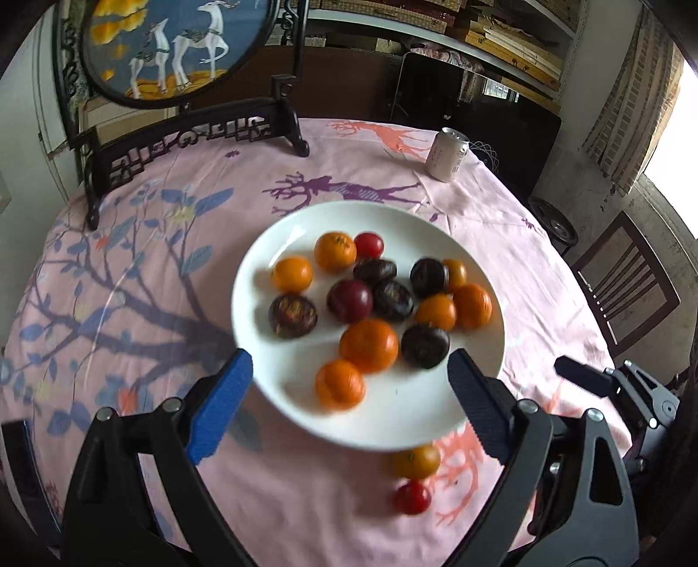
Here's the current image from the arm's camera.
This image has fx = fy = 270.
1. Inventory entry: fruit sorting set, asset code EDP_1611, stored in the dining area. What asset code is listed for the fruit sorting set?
The asset code listed is EDP_1611.
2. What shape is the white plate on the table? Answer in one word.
Round
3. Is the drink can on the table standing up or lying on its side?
Standing upright
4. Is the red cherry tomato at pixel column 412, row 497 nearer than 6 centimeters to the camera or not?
no
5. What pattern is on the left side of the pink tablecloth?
A tree with blue leaves
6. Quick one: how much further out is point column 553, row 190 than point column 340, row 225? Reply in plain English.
Around 88.0 centimeters, I think.
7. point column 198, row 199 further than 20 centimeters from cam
yes
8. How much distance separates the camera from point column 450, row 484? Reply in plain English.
Somewhere near 16.4 centimeters.
